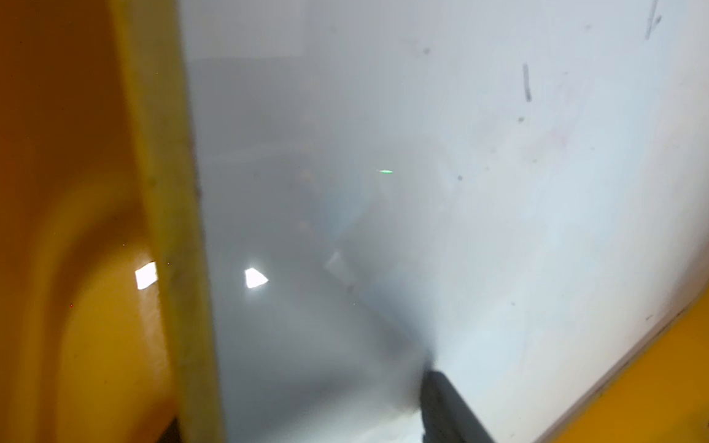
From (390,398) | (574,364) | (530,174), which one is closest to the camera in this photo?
(530,174)

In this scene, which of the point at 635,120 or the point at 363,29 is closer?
the point at 363,29

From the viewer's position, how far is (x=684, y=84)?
102 millimetres

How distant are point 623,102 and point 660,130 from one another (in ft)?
0.083

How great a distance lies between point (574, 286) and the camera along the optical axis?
0.416ft

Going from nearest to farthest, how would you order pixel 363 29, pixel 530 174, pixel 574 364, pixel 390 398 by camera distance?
pixel 363 29, pixel 530 174, pixel 390 398, pixel 574 364

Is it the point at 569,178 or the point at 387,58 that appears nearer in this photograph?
the point at 387,58

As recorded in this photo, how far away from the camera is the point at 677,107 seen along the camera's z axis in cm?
10.6

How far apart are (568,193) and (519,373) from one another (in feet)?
0.218

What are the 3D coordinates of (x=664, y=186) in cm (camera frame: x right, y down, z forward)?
(8.9, -1.1, 12.6)

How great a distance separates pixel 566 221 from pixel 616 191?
0.061ft

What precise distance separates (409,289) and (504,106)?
38mm

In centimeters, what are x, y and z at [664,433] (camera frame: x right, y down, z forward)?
(14.4, 9.0, 21.9)

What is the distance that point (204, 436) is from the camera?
7.3 centimetres

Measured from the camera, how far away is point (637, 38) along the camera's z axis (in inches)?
3.22

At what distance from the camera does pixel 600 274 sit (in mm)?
134

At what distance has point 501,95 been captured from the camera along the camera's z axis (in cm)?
6.8

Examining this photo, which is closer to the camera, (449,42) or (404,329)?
(449,42)

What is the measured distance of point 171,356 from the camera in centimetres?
6.4

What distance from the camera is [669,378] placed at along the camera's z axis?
0.235m

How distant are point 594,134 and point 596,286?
65mm

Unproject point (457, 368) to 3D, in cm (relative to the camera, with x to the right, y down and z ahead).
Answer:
(2.7, 3.5, 11.8)

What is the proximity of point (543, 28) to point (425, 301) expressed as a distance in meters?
0.055
